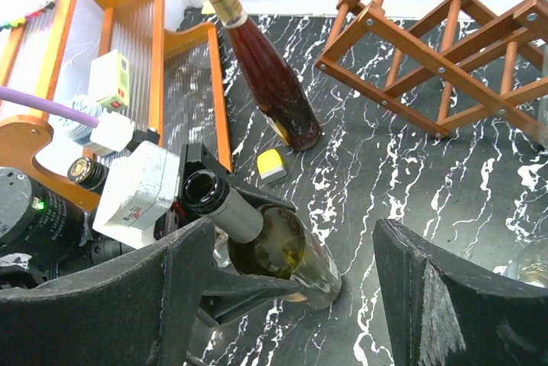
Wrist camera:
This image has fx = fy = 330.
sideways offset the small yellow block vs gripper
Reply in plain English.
My estimate is 5.7 cm to the left.

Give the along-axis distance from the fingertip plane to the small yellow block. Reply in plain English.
The small yellow block is 31.5 cm ahead.

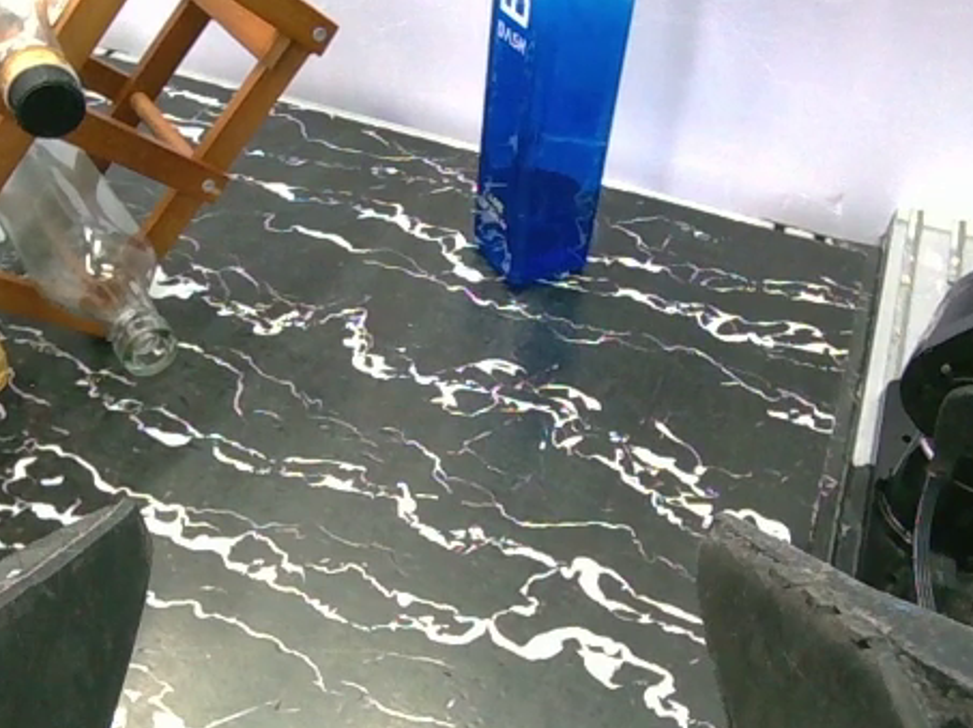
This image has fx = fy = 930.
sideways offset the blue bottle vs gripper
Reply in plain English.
My estimate is 7.4 cm to the right.

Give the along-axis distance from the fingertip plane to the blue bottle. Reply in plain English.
The blue bottle is 39.4 cm ahead.

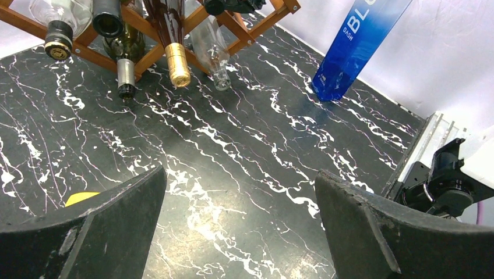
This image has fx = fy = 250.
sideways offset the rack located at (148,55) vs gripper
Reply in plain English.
My estimate is 17.7 cm to the left.

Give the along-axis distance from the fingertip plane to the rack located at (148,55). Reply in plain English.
The rack located at (148,55) is 34.9 cm ahead.

